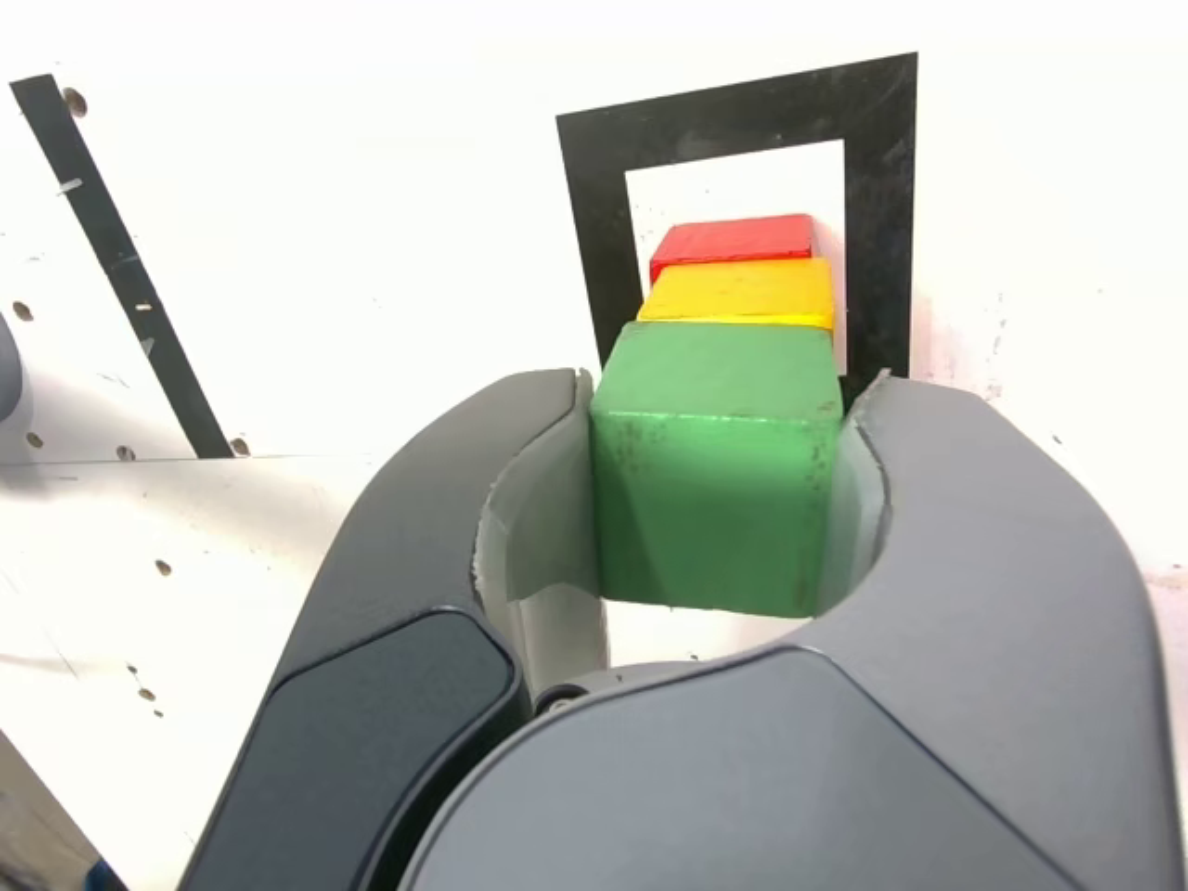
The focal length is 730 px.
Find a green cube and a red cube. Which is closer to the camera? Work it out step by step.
Green cube: at (717, 485), depth ~ 10.6 cm
Red cube: at (732, 244), depth ~ 18.7 cm
Compare the depths: 10.6 < 18.7
Answer: green cube
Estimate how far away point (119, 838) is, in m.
0.537
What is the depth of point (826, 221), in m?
0.207
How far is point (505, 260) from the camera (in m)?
0.237
